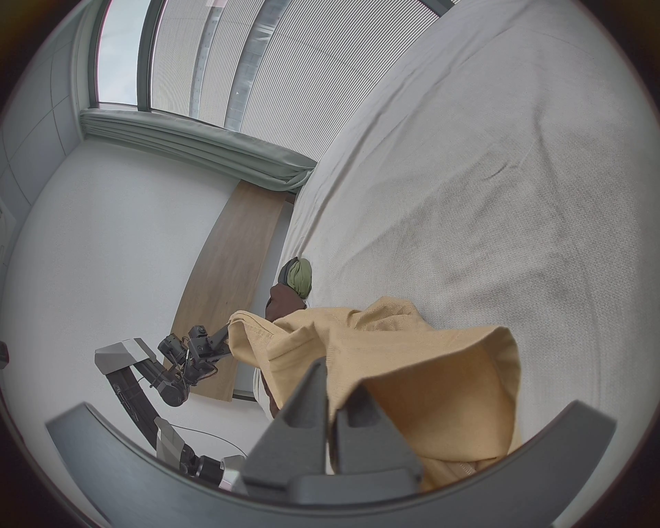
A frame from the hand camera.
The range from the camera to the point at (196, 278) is thirty-four inches.
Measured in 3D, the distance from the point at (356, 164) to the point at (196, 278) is thirty-nine inches.
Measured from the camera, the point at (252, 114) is thirty-six inches away.
